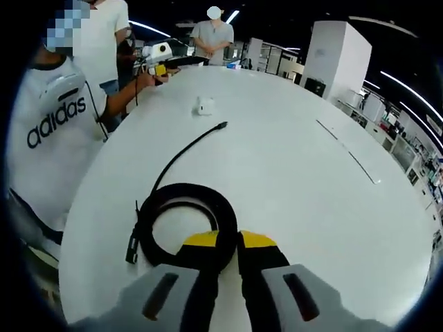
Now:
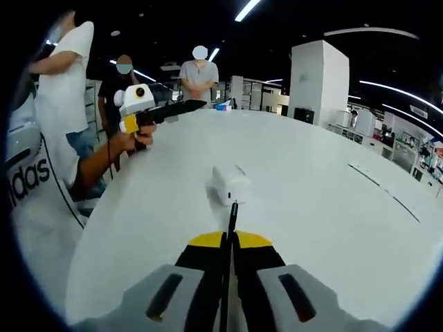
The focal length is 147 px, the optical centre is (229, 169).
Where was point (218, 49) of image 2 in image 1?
[238, 11]
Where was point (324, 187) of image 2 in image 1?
[275, 120]
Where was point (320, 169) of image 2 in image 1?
[282, 113]
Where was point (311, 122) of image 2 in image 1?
[321, 94]
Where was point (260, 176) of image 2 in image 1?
[230, 107]
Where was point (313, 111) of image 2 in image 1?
[324, 84]
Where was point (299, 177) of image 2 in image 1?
[258, 112]
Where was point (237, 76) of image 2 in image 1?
[256, 39]
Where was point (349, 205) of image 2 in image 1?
[288, 133]
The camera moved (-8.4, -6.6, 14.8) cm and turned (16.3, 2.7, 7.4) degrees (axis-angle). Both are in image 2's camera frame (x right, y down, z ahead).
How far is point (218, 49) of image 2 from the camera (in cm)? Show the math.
Same point in image 1: (238, 11)
Lens distortion: too large to triangulate
Depth ≈ 334.7 cm
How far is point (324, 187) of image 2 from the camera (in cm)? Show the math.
Same point in image 1: (275, 120)
Lens distortion: too large to triangulate
Depth ≈ 22.2 cm
